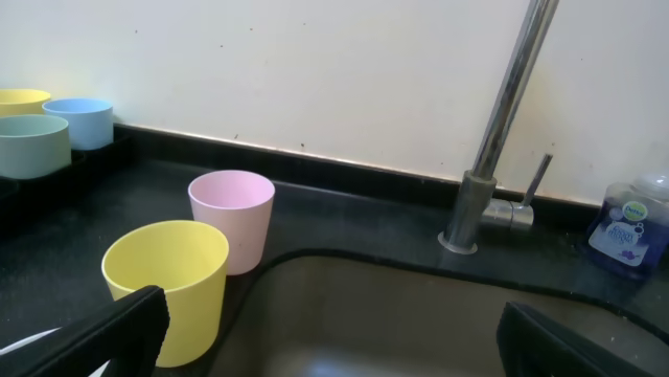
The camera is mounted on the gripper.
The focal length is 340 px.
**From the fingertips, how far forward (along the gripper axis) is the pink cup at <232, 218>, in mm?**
172mm.

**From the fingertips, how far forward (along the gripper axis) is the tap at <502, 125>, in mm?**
269mm.

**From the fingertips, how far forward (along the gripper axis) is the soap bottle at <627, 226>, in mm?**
258mm.

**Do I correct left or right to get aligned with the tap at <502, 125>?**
Right.

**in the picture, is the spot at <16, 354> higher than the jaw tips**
No.

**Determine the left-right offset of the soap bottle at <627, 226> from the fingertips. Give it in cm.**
Right: 33.0cm.

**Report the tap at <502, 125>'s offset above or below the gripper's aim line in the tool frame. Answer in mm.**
Down: 28mm.

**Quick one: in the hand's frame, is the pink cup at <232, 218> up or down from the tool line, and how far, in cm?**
Down: 8.0cm.

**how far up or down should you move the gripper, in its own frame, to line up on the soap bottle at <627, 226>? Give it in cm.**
Down: 14.1cm.

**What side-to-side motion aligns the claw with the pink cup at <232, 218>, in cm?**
Left: 8.8cm.

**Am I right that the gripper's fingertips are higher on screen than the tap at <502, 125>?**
No.

